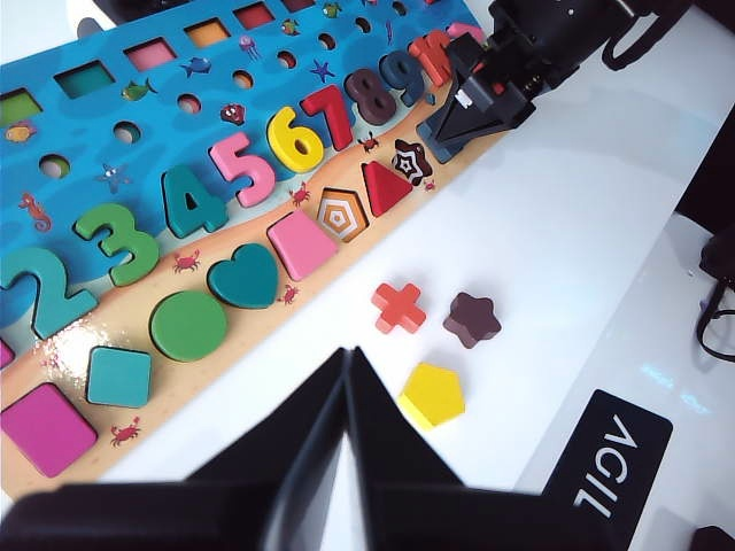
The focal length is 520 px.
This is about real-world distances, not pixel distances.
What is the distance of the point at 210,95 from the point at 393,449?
1.018 feet

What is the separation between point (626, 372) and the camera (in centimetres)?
39.5

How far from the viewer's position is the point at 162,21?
1.073 feet

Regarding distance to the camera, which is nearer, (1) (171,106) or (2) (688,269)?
(1) (171,106)

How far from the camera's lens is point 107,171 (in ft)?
0.97

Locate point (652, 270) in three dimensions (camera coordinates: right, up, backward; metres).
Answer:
(0.245, 0.006, -0.467)

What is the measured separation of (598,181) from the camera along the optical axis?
1.496 ft

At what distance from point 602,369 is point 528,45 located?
0.24m

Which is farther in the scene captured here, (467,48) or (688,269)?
(688,269)

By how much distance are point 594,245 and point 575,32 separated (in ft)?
0.63

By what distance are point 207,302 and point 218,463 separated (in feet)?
0.77

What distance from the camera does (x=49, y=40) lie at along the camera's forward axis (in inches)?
12.96

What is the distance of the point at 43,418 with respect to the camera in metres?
0.25

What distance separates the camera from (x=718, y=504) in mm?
357

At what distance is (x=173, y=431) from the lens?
27.1cm

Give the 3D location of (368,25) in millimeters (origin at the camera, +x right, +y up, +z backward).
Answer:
(-7, 196, -408)

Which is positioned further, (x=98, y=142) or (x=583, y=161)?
(x=583, y=161)

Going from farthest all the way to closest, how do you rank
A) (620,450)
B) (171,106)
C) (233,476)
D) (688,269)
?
(688,269) > (620,450) > (171,106) > (233,476)

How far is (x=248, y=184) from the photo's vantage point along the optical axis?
1.083ft

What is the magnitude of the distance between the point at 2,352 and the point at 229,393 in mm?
108

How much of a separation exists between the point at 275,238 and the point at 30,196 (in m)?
0.13

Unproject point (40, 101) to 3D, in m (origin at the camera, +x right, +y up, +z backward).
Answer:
(-0.185, 0.096, -0.287)

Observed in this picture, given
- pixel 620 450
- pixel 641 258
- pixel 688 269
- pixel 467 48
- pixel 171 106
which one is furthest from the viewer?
pixel 688 269
